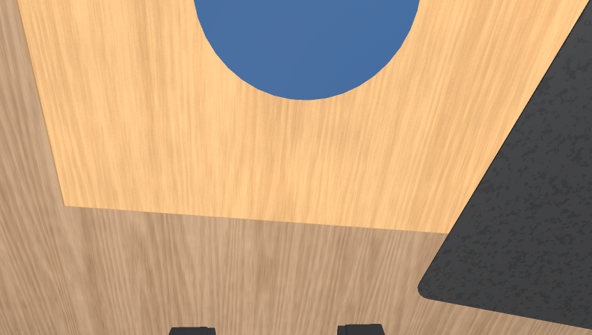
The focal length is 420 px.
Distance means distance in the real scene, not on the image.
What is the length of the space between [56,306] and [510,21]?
129.6 centimetres

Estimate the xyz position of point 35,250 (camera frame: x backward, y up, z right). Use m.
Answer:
(-1.037, -0.205, -0.638)

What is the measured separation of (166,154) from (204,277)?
0.955 metres

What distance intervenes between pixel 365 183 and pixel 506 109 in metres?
0.072

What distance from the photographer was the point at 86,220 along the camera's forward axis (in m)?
0.988

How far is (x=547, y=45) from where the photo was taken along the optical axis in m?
0.174

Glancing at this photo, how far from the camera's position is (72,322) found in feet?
3.862

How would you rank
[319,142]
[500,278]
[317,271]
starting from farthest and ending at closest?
[317,271] → [500,278] → [319,142]

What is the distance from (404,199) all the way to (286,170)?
0.062 meters

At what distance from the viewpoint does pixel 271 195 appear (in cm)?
21.2

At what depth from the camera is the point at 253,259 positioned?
1060mm

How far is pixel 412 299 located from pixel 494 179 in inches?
40.38

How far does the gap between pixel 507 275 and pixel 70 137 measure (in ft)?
0.794

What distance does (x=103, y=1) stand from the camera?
16.3 centimetres

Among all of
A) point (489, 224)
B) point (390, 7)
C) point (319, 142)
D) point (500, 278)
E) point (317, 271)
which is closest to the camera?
point (390, 7)

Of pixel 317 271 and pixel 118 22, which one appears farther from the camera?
pixel 317 271

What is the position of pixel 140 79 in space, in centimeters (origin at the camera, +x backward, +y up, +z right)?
(-18.0, 3.8, -6.6)

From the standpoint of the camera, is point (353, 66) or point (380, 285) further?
point (380, 285)

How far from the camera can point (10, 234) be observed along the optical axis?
3.310ft

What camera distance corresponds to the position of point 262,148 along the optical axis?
0.649 feet

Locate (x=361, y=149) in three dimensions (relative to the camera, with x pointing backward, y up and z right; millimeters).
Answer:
(-199, 8, 31)

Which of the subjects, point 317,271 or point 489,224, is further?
point 317,271

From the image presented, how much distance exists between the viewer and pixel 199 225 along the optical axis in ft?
3.284
